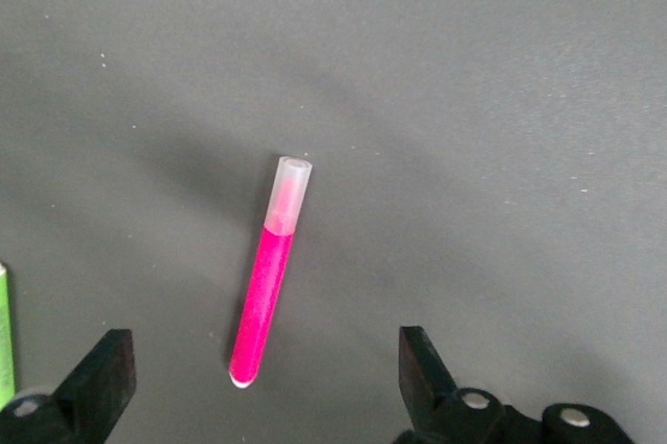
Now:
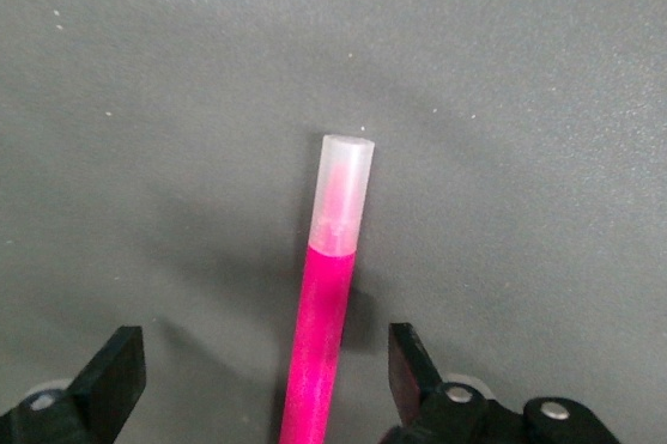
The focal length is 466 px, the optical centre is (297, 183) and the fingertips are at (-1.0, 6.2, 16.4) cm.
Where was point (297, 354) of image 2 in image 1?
[251, 292]
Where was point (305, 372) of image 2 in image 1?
[256, 305]
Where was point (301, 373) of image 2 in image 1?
[253, 305]
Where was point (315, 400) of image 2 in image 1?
[260, 323]
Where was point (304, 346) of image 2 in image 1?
[257, 288]
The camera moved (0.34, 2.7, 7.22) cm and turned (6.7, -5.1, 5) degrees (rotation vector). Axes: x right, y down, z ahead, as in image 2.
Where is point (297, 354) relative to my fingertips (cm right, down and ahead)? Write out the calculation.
In image 1: (251, 292)
Lens distortion: small
Without the rotation = (251, 292) rotated by (-6.7, 5.1, -5) degrees = (304, 353)
Parallax in x = 304 - 297 = 7 px, too small to triangulate
Depth by eye ≈ 15.0 cm
Right of the camera = (x - centre x) · depth / focal length = (297 - 297) · 15.0 / 466 = 0.0 cm
Down from the camera = (y - centre y) · depth / focal length = (354 - 183) · 15.0 / 466 = 5.5 cm
Offset = (right, down, depth) - fingertips = (0.0, 5.5, 15.0) - (-1.0, 6.2, 16.4) = (1.0, -0.7, -1.4) cm
Would the fingertips close on that exact spot? yes
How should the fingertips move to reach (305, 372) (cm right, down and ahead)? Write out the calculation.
In image 1: (256, 305)
Lens distortion: small
Without the rotation = (256, 305) rotated by (-6.7, 5.1, -5) degrees = (310, 366)
Parallax in y = 366 - 372 = -6 px, too small to triangulate
Depth by eye ≈ 15.0 cm
Right of the camera = (x - centre x) · depth / focal length = (305 - 297) · 15.0 / 466 = 0.3 cm
Down from the camera = (y - centre y) · depth / focal length = (372 - 183) · 15.0 / 466 = 6.1 cm
Offset = (right, down, depth) - fingertips = (0.3, 6.1, 15.0) - (-1.0, 6.2, 16.4) = (1.3, -0.1, -1.4) cm
Would the fingertips close on that exact spot? yes
